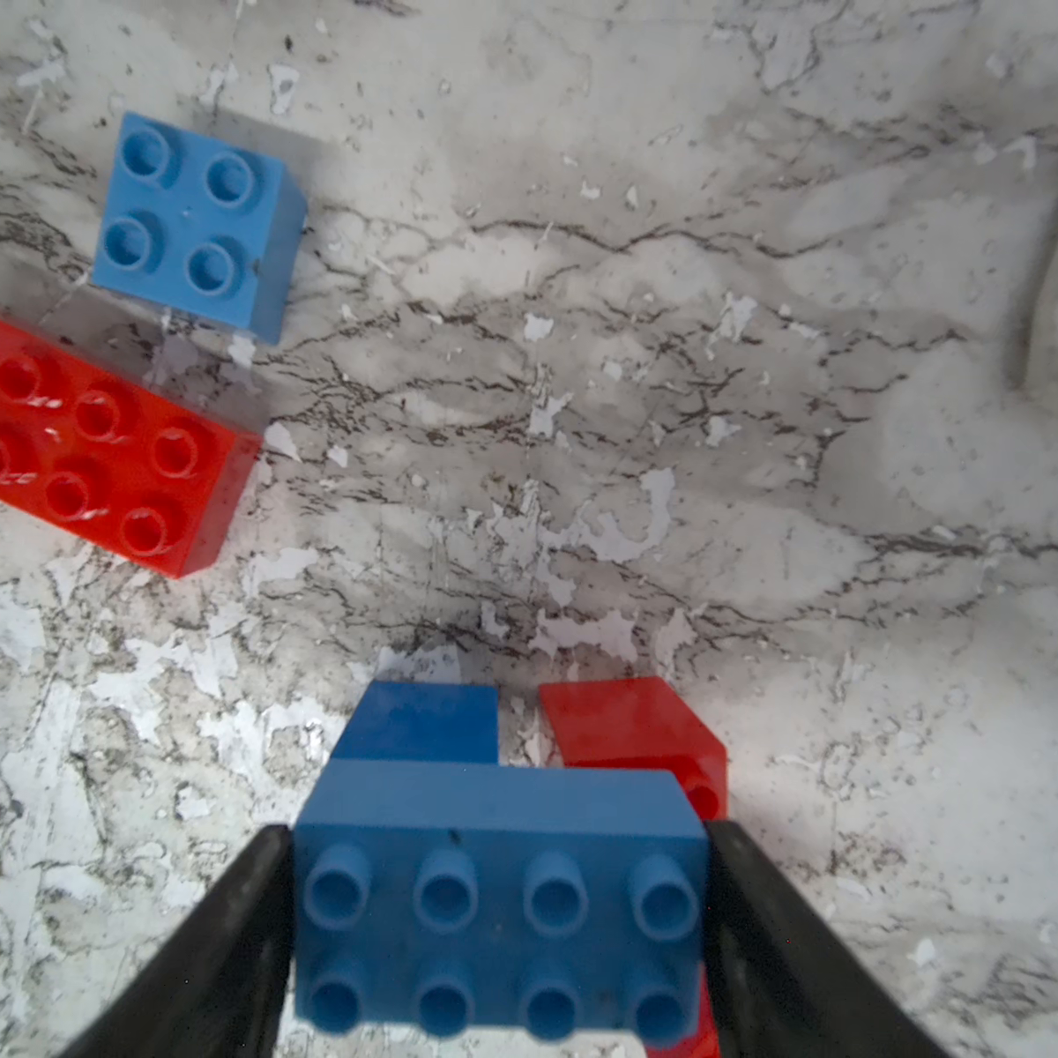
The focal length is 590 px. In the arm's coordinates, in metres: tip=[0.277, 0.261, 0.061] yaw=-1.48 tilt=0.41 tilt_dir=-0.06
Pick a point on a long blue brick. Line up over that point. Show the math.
Long blue brick: at (417, 721)
Spot straight below the gripper: (487, 864)
Gap right in the picture ≈ -0.013 m
Gap up in the picture ≈ 0.011 m
Picture right, in the arm's axes = (cos(yaw), sin(yaw)) = (cos(-1.48), sin(-1.48)) = (0.091, -0.996)
Picture up, in the arm's axes = (-sin(yaw), cos(yaw)) = (0.996, 0.091)
Move = gap right * picture right + gap up * picture up = -0.013 * (0.091, -0.996) + 0.011 * (0.996, 0.091) = (0.010, 0.014) m
Goal = tip + move = (0.277, 0.261) + (0.010, 0.014) = (0.287, 0.275) m
Distance to move = sqrt(0.010^2 + 0.014^2) = 0.017 m
Lined up before moving (within 0.02 m)? 0.017 < 0.02, so yes
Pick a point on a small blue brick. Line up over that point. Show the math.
Small blue brick: at (205, 211)
Spot straight below the gripper: (487, 864)
Gap right in the picture ≈ -0.056 m
Gap up in the picture ≈ 0.106 m
Picture right, in the arm's axes = (cos(yaw), sin(yaw)) = (cos(-1.48), sin(-1.48)) = (0.091, -0.996)
Picture up, in the arm's axes = (-sin(yaw), cos(yaw)) = (0.996, 0.091)
Move = gap right * picture right + gap up * picture up = -0.056 * (0.091, -0.996) + 0.106 * (0.996, 0.091) = (0.100, 0.065) m
Goal = tip + move = (0.277, 0.261) + (0.100, 0.065) = (0.377, 0.326) m
Distance to move = sqrt(0.100^2 + 0.065^2) = 0.119 m
Lined up before moving (within 0.02 m)? 0.119 >= 0.02, so no
